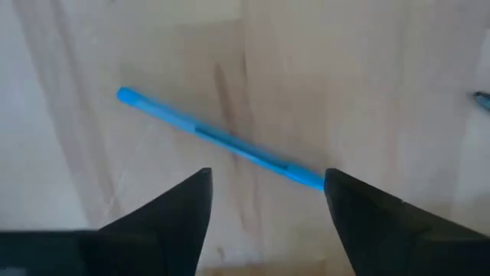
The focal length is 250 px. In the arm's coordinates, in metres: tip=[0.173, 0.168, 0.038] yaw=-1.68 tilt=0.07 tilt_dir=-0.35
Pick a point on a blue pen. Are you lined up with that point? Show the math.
Blue pen: pixel (222, 139)
Where the gripper would land: (260, 143)
Offset right in the picture ≈ -0.024 m
Offset up in the picture ≈ 0.003 m
Picture right, in the arm's axes = (cos(yaw), sin(yaw)) = (cos(-1.68), sin(-1.68)) = (-0.109, -0.994)
Picture up, in the arm's axes = (-sin(yaw), cos(yaw)) = (0.994, -0.109)
Move = offset right × picture right + offset up × picture up = -0.024 × (-0.109, -0.994) + 0.003 × (0.994, -0.109) = (0.006, 0.024) m
Goal = tip + move = (0.173, 0.168) + (0.006, 0.024) = (0.179, 0.192) m
Length of the move = √(0.006² + 0.024²) = 0.025 m
Lined up (within 0.02 m)? 0.025 ≥ 0.02, so no
